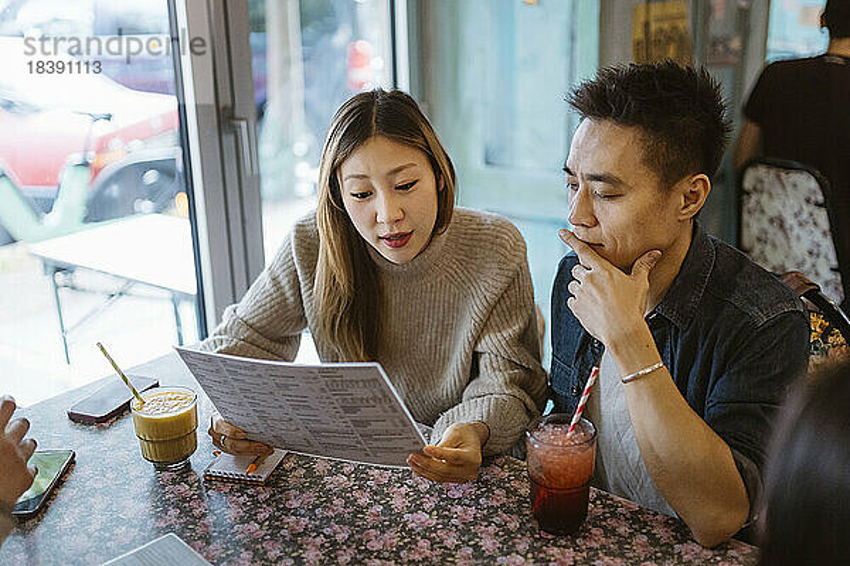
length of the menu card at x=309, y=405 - 33 cm
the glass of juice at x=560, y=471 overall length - 14 cm
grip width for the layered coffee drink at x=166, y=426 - 8 cm
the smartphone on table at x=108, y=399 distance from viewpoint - 188 cm
